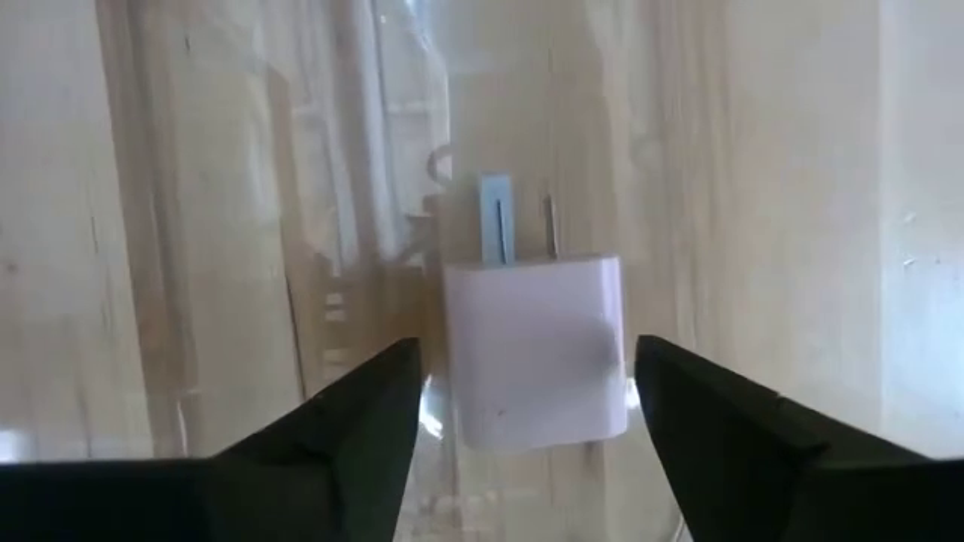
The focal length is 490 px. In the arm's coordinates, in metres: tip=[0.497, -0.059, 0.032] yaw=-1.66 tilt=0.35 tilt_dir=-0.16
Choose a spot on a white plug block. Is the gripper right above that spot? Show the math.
White plug block: at (536, 350)
Going straight down, the gripper lands at: (534, 348)
Gap right in the image: about 0.001 m
Gap up in the image: about 0.000 m
Image right, in the arm's axes = (cos(yaw), sin(yaw)) = (cos(-1.66), sin(-1.66)) = (-0.089, -0.996)
Image up, in the arm's axes = (-sin(yaw), cos(yaw)) = (0.996, -0.089)
Move = gap right * image right + gap up * image up = 0.001 * (-0.089, -0.996) + 0.000 * (0.996, -0.089) = (0.000, -0.001) m
Target = tip + move = (0.497, -0.059) + (0.000, -0.001) = (0.497, -0.060) m
Length of the move = sqrt(0.000^2 + (-0.001)^2) = 0.001 m
Lined up (within 0.02 m)? 0.001 < 0.02, so yes
